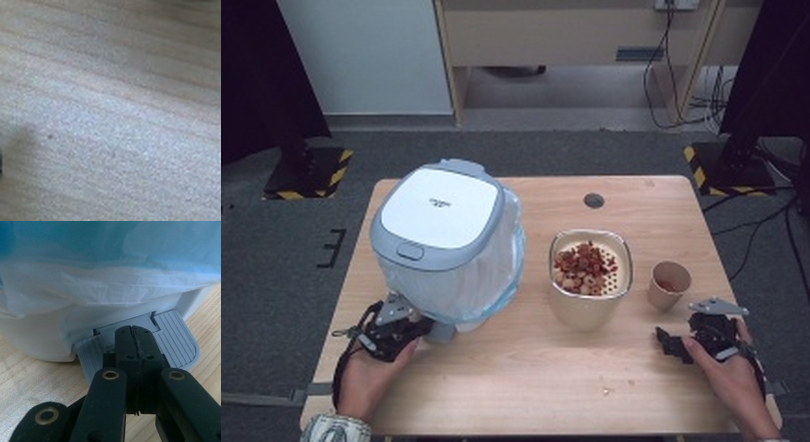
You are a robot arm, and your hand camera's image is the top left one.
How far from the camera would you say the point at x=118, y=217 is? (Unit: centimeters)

9.7

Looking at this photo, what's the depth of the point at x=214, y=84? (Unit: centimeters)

10.4

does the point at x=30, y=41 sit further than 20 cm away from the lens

No

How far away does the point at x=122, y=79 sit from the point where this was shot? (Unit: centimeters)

10.8

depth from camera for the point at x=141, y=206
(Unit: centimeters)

9.8

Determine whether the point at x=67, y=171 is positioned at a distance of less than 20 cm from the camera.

Yes

